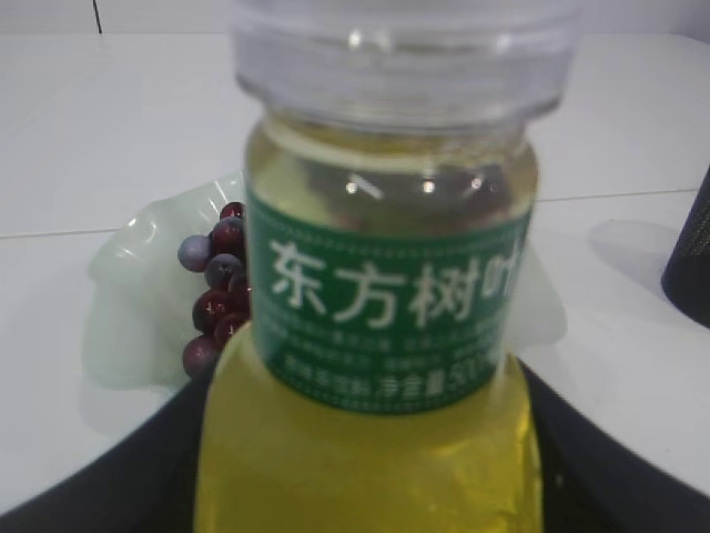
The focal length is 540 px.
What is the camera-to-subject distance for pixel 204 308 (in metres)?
0.235

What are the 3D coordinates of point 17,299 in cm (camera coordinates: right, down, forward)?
(-19.6, 2.9, 31.9)

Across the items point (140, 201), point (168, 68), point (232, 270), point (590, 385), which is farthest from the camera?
point (168, 68)

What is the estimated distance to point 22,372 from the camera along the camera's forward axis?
0.272 meters

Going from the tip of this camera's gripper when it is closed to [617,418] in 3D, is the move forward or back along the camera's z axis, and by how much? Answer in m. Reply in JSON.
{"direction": "forward", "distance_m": 0.140}

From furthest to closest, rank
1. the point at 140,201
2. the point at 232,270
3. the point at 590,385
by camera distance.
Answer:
1. the point at 140,201
2. the point at 590,385
3. the point at 232,270

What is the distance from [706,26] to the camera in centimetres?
103.0

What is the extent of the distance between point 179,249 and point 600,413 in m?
0.219

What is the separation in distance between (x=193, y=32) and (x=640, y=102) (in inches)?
25.94

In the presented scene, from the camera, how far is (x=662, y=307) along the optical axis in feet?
1.098

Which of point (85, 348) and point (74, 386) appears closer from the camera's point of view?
point (74, 386)

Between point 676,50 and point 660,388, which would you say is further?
point 676,50

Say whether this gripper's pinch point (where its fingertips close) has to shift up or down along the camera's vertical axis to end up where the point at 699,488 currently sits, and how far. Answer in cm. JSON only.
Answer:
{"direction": "down", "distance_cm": 6.9}

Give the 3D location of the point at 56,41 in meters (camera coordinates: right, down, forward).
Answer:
(-0.442, -0.304, 0.812)

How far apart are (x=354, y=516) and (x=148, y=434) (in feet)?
0.113

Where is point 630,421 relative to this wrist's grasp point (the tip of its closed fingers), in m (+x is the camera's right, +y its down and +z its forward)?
(0.127, 0.050, 0.139)

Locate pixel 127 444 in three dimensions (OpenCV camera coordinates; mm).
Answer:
(-34, 29, 82)

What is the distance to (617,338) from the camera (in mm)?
309

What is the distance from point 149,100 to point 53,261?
321mm

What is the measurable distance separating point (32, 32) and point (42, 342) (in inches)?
28.94

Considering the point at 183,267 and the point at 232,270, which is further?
the point at 183,267

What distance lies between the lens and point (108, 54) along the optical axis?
760 millimetres

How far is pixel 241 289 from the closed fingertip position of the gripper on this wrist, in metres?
0.129

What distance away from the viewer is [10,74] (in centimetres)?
67.5

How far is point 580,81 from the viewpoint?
2.423ft

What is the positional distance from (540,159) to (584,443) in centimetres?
47.5

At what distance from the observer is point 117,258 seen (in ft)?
0.879
